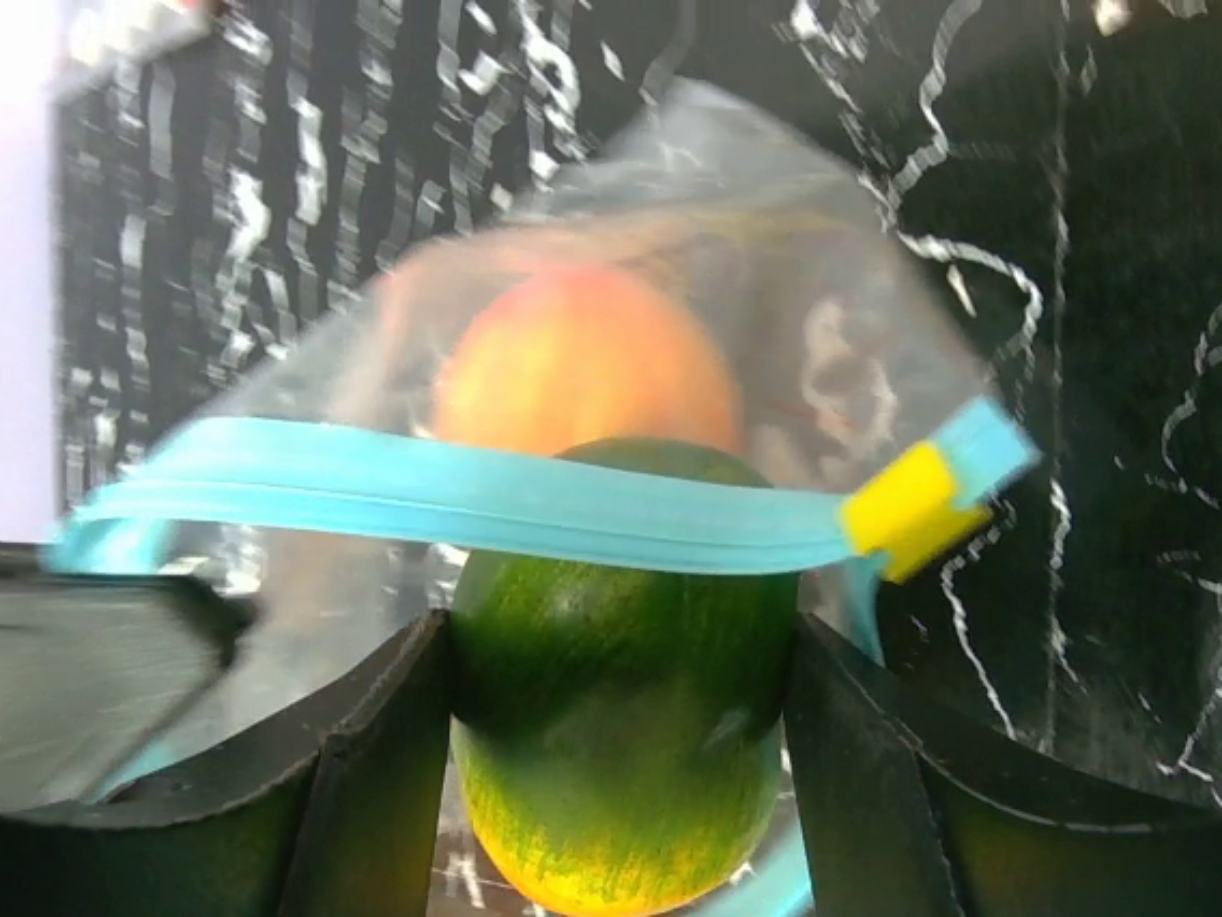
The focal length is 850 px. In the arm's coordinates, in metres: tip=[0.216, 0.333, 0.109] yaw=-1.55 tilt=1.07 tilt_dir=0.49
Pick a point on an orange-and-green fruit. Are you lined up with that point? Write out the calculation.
Orange-and-green fruit: pixel (618, 689)
Where the gripper would land if lowered straight down: (620, 635)
Error right in the picture ≈ 0.016 m
Error up in the picture ≈ -0.005 m
Picture right, in the arm's axes = (cos(yaw), sin(yaw)) = (cos(-1.55), sin(-1.55)) = (0.021, -1.000)
Picture up, in the arm's axes = (-sin(yaw), cos(yaw)) = (1.000, 0.021)
Move = error right × picture right + error up × picture up = 0.016 × (0.021, -1.000) + (-0.005) × (1.000, 0.021) = (-0.005, -0.016) m
Goal = tip + move = (0.216, 0.333) + (-0.005, -0.016) = (0.211, 0.317) m
Length of the move = √((-0.005)² + (-0.016)²) = 0.017 m
Lined up (within 0.02 m)? 0.017 < 0.02, so yes
